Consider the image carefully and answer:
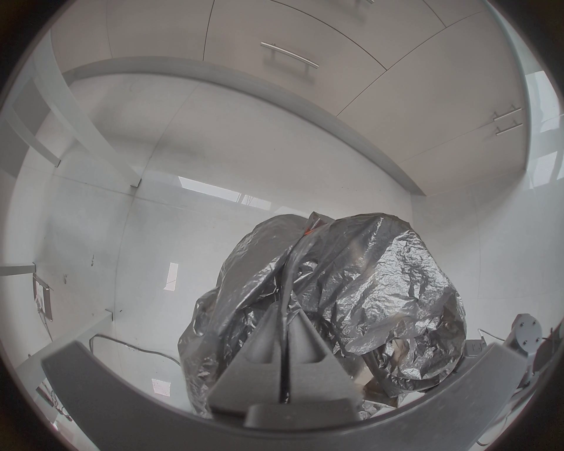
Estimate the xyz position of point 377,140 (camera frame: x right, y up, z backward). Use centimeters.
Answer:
(36.2, 33.0, -47.6)

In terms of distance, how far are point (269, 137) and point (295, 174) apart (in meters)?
0.14

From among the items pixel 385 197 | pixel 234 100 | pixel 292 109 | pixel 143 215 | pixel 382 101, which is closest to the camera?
pixel 143 215

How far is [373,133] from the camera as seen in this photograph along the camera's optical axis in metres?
0.45

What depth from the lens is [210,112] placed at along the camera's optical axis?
36.9cm

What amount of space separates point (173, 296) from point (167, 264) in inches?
3.00

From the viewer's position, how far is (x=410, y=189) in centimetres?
78.3

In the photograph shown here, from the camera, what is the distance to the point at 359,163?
614 mm

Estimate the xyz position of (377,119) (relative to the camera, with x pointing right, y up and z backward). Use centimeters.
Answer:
(31.7, 35.6, -38.8)

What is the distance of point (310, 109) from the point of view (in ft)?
1.51

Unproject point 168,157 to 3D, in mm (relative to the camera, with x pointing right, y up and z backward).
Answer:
(-291, 176, -312)

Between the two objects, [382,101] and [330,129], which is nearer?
[382,101]

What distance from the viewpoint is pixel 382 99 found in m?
0.32

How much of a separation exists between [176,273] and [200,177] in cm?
23.6

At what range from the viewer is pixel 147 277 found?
0.26 metres

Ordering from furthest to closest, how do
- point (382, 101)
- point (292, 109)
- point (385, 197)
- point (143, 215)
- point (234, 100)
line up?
point (385, 197), point (292, 109), point (234, 100), point (382, 101), point (143, 215)

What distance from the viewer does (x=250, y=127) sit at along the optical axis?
417 mm

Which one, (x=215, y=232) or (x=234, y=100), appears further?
(x=234, y=100)

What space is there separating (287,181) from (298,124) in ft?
0.85

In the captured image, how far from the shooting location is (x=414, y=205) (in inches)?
31.30

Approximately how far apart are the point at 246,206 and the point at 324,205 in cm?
25.1

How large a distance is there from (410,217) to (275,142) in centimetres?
92.8

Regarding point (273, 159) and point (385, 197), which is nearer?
point (273, 159)
